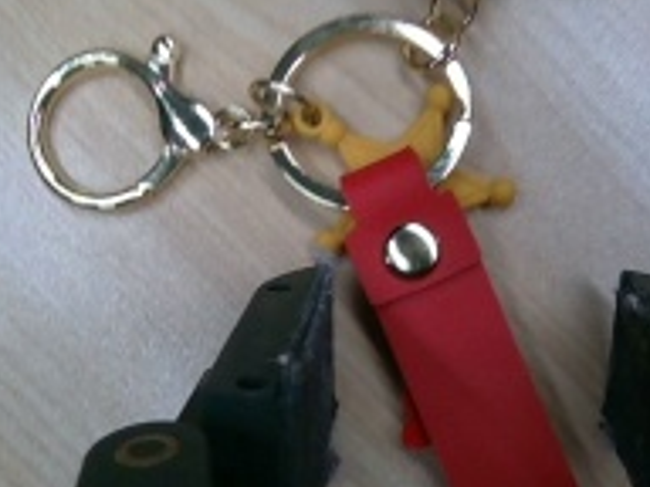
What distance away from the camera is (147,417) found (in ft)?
0.378

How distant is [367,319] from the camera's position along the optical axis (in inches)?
4.43

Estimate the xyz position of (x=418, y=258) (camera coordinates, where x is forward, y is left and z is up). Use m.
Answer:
(0.102, -0.013, -0.002)

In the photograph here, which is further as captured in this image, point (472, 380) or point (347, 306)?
point (347, 306)

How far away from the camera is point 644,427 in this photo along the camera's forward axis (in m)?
0.080

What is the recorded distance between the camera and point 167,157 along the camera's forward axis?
11.6 cm

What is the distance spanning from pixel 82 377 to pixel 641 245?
88 mm

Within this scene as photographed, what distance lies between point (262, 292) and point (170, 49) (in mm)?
47

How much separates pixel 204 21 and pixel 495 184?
0.167 feet

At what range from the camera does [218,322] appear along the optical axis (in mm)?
114

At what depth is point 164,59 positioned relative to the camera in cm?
11.8

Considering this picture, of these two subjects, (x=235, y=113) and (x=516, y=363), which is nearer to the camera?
(x=516, y=363)

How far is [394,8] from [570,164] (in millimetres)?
36

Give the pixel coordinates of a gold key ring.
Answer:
(286, 72)

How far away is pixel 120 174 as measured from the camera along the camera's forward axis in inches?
4.65

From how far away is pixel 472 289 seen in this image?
10.0 centimetres

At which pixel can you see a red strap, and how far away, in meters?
[492, 441], 0.088 meters

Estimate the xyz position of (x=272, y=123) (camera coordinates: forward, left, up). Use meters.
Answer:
(0.114, 0.007, 0.018)
